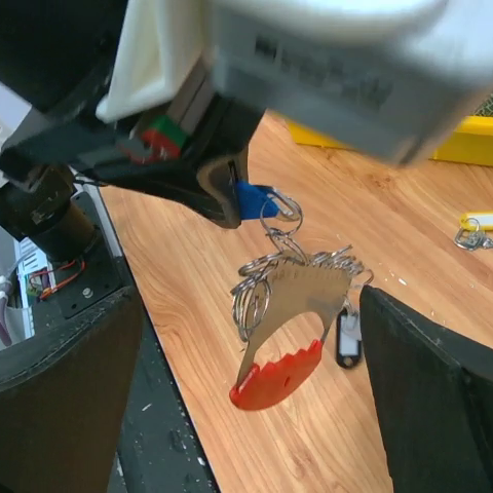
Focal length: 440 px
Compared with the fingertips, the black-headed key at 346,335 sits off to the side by 8.3 centimetres right.
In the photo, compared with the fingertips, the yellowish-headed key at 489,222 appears higher.
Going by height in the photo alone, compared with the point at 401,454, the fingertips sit higher.
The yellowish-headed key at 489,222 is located 31.8 centimetres from the end effector's fingertips.
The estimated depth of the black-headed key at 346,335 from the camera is 35.9 centimetres.
